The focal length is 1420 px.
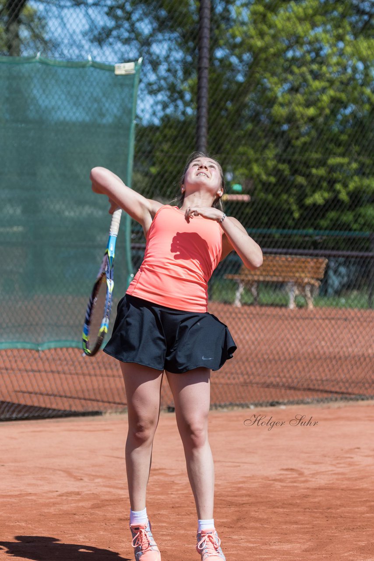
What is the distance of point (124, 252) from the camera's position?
470 inches

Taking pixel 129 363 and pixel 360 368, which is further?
pixel 360 368

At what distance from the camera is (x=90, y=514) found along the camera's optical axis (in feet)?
23.3

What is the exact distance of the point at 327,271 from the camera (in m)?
24.8

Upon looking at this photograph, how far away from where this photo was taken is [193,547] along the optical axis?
20.1 ft

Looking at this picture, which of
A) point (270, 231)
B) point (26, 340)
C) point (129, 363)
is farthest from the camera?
point (270, 231)

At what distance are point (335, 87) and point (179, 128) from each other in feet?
20.4

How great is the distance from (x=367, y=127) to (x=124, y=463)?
7.20 m

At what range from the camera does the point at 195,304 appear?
18.2 feet

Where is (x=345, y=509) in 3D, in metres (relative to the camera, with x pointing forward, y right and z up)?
(7.31, 0.82, -1.18)

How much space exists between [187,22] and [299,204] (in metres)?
6.19

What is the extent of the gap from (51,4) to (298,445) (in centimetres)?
406

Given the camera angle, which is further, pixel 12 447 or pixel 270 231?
pixel 270 231

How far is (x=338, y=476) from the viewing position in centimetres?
860

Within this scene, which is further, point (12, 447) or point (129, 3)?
point (129, 3)

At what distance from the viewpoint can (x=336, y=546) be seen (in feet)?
20.2

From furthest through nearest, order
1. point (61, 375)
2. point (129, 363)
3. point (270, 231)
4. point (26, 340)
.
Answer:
point (270, 231) → point (61, 375) → point (26, 340) → point (129, 363)

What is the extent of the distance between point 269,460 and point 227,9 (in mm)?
10889

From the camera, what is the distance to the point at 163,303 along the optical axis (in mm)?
5465

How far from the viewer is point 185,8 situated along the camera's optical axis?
13953 millimetres

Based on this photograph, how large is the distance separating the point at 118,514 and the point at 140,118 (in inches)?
234

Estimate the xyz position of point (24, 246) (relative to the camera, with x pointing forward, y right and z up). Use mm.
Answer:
(11070, -1264, 264)

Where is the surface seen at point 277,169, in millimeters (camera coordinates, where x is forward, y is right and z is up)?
(16500, 1050, 1289)
